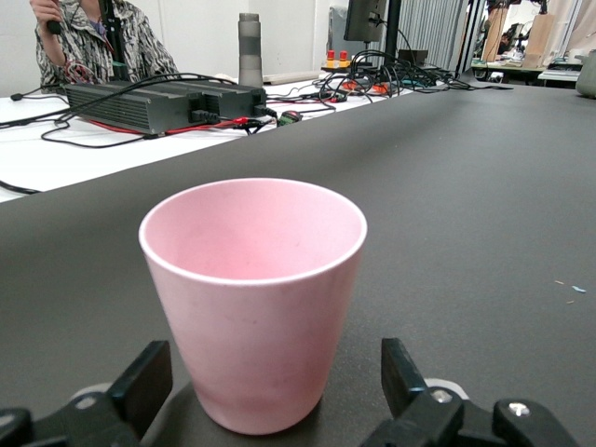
(1) Estimate the cup at (253, 258)'s real width, not how big it looks in the image.
Solution: 0.062 meters.
(2) how long is the thing, the cup at (253, 258)
Solution: 0.096 meters.
